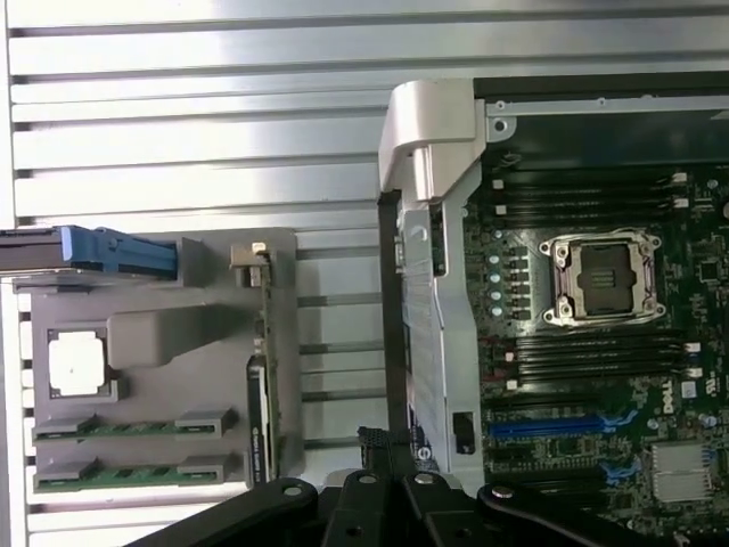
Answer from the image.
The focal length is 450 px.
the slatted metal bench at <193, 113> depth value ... 38.0 cm
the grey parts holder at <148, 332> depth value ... 22.9 cm
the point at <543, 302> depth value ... 36.3 cm
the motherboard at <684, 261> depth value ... 36.7 cm
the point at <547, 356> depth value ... 36.0 cm
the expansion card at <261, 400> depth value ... 29.4 cm
